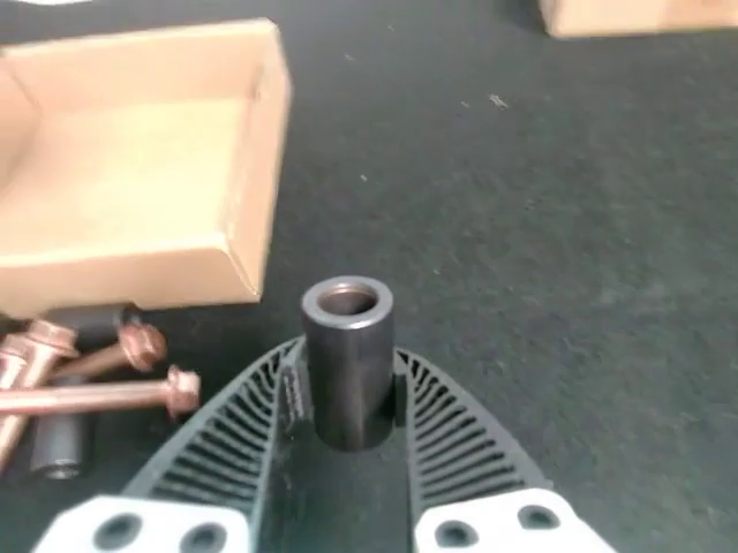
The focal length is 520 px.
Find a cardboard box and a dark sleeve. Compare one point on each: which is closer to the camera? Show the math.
Cardboard box: pixel (248, 173), depth: about 22.6 cm
Dark sleeve: pixel (346, 370), depth: about 11.8 cm
Comparison: 11.8 < 22.6
Closer to the camera: dark sleeve
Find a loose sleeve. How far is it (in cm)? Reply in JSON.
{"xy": [57, 445], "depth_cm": 18.3}
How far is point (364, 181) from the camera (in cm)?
26.9
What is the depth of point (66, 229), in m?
0.27
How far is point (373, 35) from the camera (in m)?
0.35
